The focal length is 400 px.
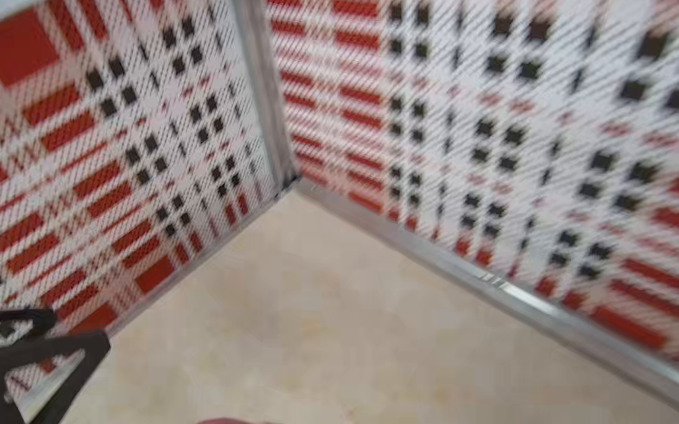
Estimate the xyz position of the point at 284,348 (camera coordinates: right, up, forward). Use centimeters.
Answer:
(-7.0, -16.1, 49.1)

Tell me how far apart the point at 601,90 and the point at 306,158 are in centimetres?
43.1

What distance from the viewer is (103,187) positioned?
0.512 m

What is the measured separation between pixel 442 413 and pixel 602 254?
0.233m

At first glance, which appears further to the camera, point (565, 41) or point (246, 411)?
point (246, 411)

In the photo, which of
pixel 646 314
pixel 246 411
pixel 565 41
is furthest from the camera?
pixel 646 314

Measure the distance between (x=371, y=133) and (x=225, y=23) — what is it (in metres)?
0.251

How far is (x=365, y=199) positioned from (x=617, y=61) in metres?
0.370

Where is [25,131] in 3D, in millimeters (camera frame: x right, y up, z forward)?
(-356, 87, 414)

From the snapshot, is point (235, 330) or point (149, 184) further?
point (149, 184)

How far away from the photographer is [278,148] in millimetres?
718

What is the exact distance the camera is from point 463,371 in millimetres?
462

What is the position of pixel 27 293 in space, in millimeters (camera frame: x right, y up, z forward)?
(-415, -101, 468)

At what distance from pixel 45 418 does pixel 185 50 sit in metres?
0.472

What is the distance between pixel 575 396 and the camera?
438mm

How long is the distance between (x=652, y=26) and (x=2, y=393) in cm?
47.6

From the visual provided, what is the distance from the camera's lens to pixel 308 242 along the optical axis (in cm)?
61.6

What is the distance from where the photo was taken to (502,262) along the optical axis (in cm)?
57.9

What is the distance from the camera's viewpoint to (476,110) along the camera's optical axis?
0.479 metres

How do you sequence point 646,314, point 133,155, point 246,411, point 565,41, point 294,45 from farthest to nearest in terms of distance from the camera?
1. point 294,45
2. point 133,155
3. point 646,314
4. point 246,411
5. point 565,41

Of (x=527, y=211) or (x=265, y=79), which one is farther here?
(x=265, y=79)

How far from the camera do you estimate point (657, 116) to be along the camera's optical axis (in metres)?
0.382

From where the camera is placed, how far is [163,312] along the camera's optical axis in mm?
540
